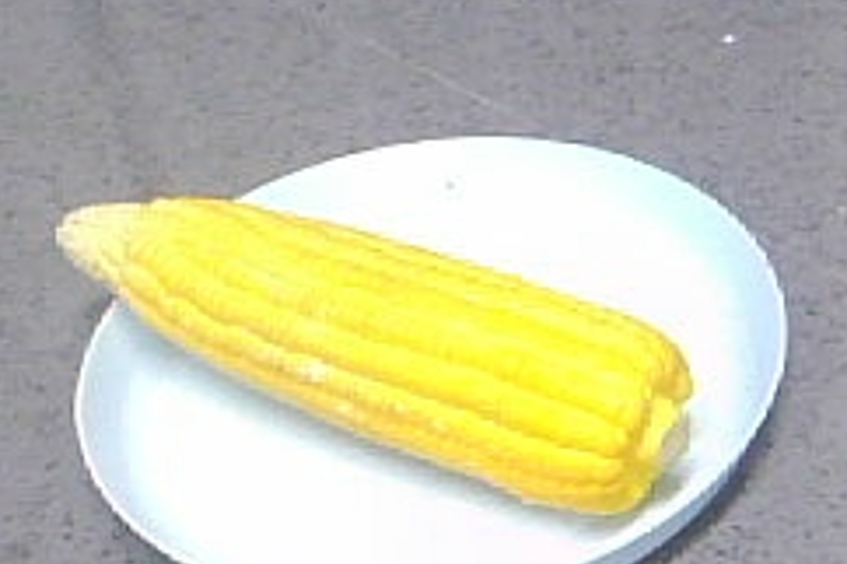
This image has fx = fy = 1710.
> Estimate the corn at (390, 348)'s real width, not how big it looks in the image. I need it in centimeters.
Roughly 4.7 centimeters
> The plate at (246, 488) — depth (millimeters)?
Roughly 431 millimeters
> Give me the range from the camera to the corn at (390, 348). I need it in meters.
Roughly 0.406 meters
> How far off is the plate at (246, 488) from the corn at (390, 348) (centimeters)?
Roughly 5.7 centimeters
